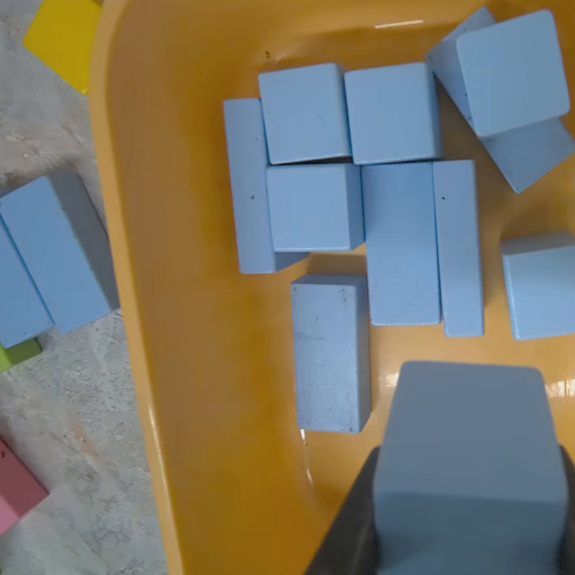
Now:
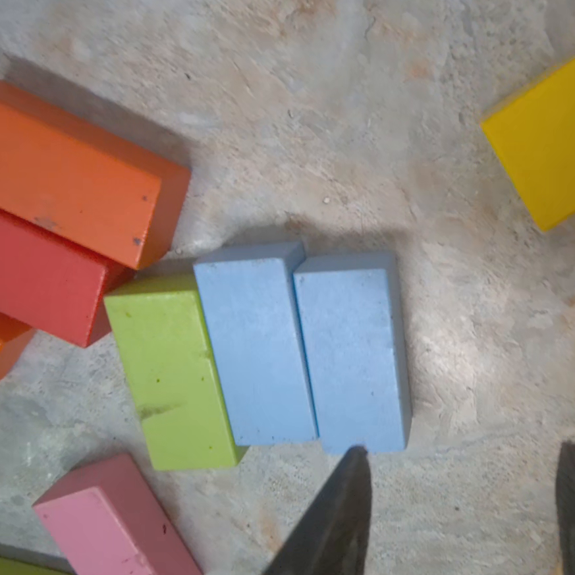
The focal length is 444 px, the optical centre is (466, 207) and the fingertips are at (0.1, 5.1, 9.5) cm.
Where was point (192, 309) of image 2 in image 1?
out of view
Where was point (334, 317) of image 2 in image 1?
[29, 223]
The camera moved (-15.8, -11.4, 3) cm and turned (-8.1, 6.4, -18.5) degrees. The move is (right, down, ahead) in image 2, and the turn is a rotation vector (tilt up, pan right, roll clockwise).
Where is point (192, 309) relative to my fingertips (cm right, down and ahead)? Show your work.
Match in image 1: out of view, so can't triangulate
Depth ≈ 13.8 cm
Right of the camera ≈ -8.5 cm
Down from the camera ≈ 2.9 cm
From the fingertips = (right, down, depth) - fingertips = (-8.5, 2.9, 13.8) - (0.1, 5.1, 9.5) = (-8.6, -2.2, 4.3) cm
If I closed now, would that point be between the fingertips? no
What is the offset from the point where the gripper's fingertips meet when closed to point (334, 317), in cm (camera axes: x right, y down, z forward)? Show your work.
Match in image 1: (29, 223)
Lens distortion: small
Corrected for the turn = (29, 223) rotated by (8.1, -6.4, 18.5) degrees = (-64, -13)
Disparity in x = -64 - 334 = -398 px
Pixels from centre = -64 - 466 = -530 px
Depth = (focal length * move right - pixels from centre * move ahead) / disparity = (444 * (-15.8) - (-530) * 3) / (-398) = (-7015.2 - (-1590)) / (-398) = -5425.2 / (-398) = 13.6 cm
Right of the camera ≈ -4.0 cm
Down from the camera ≈ 3.1 cm
From the fingertips = (right, down, depth) - fingertips = (-4.0, 3.1, 13.6) - (0.1, 5.1, 9.5) = (-4.1, -2.0, 4.1) cm
If I closed now, would that point be between the fingertips? no
